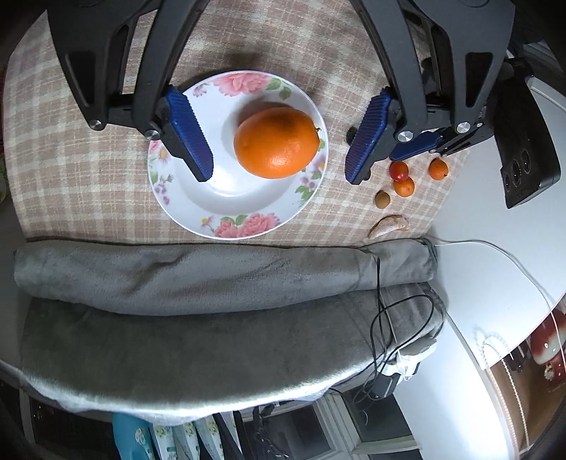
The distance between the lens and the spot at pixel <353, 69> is 18.0 cm.
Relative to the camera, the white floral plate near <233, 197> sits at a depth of 24.1 cm.
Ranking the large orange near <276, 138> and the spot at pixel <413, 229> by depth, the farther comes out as the spot at pixel <413, 229>.
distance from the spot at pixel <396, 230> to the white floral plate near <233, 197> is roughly 34.3 cm
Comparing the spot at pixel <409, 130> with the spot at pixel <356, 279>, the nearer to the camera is the spot at pixel <409, 130>.
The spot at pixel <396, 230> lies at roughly 41.3 cm from the camera.
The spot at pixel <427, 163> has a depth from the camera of 31.1 cm.
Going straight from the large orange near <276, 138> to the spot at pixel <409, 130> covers 11.0 cm.
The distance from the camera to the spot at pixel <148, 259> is 24.2 cm.
